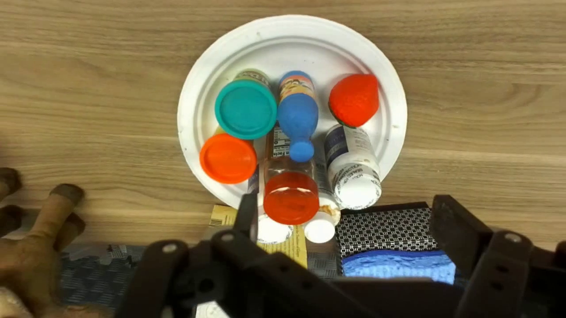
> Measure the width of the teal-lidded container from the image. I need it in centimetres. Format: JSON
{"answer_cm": 5.0}
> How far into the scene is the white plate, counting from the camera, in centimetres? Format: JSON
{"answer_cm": 28.1}
